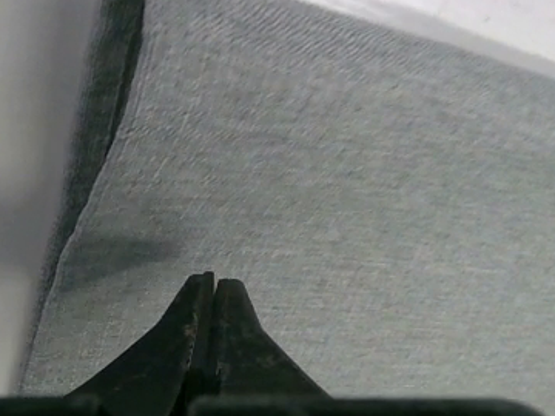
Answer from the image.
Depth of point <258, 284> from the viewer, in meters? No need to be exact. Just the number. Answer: 0.18
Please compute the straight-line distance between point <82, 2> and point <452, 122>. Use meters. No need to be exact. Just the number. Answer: 0.11
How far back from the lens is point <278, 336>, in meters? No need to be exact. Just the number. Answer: 0.19
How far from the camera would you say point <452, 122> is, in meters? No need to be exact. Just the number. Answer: 0.19
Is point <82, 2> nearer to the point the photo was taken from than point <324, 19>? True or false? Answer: True
